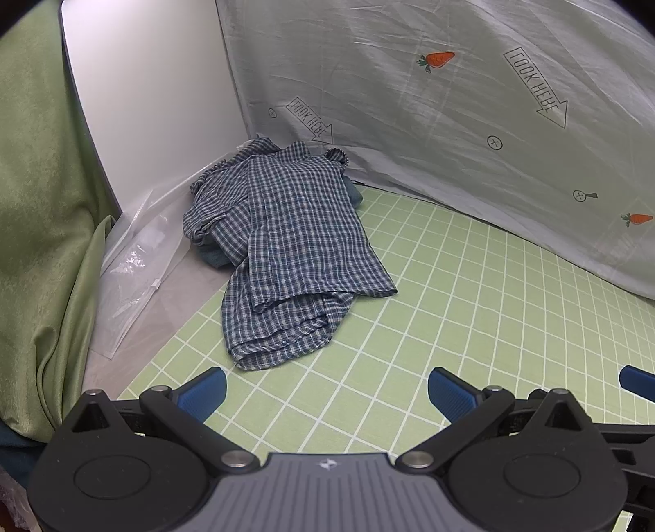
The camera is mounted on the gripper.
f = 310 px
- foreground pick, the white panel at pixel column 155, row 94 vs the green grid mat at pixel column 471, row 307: The green grid mat
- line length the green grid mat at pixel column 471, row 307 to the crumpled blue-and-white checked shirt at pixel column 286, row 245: 27 cm
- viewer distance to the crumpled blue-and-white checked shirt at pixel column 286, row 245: 42 cm
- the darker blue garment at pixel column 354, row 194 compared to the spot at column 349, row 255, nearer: The spot at column 349, row 255
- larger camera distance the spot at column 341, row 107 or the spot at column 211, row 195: The spot at column 341, row 107
